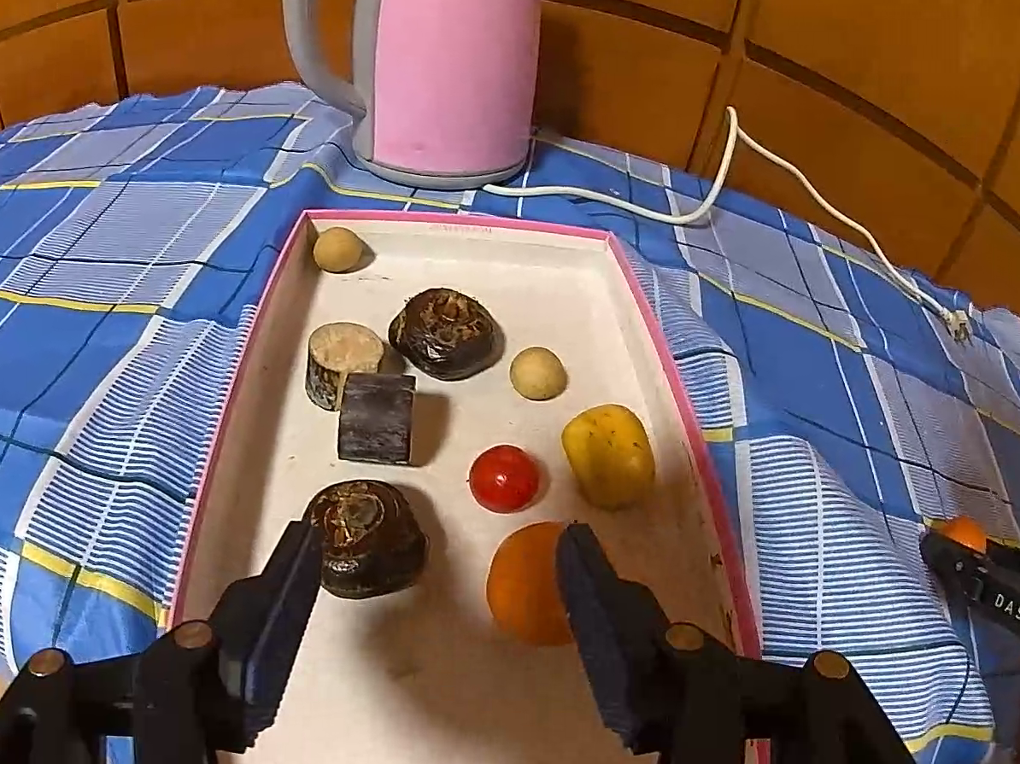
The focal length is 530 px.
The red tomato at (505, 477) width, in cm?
2.9

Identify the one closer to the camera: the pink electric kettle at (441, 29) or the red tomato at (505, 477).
red tomato

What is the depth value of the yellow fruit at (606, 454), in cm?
20.1

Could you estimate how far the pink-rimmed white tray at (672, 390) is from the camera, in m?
0.221

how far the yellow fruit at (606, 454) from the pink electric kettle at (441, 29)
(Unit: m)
0.287

